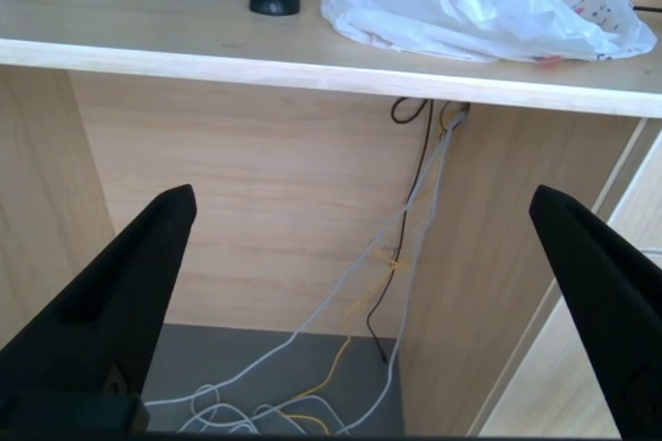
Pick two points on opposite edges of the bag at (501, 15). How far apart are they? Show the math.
Real size: about 27.4 cm
Opposite edges: (323, 15), (636, 15)
Apparent size = 636 - 323 = 313 px
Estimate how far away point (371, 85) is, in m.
0.312
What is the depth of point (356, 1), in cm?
36.9
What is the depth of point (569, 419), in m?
0.595
